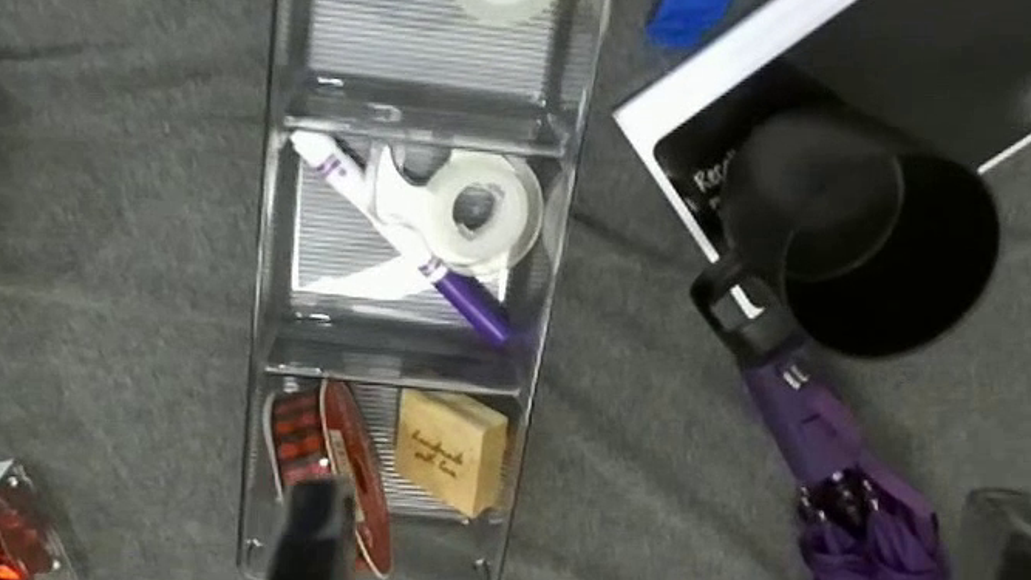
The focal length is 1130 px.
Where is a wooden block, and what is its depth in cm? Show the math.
Location: (450, 443)
Edge pixels: (397, 446), (504, 461)
Size in pixels = √((504 - 397)² + (461 - 446)²) = 108 px
Actual size ≈ 5.2 cm
Depth = focal length · actual size / size in pixels = 1130 · 5.2 / 108 = 54.4 cm
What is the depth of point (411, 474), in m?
0.554
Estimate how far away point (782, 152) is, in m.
0.468
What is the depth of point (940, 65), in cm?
50.6
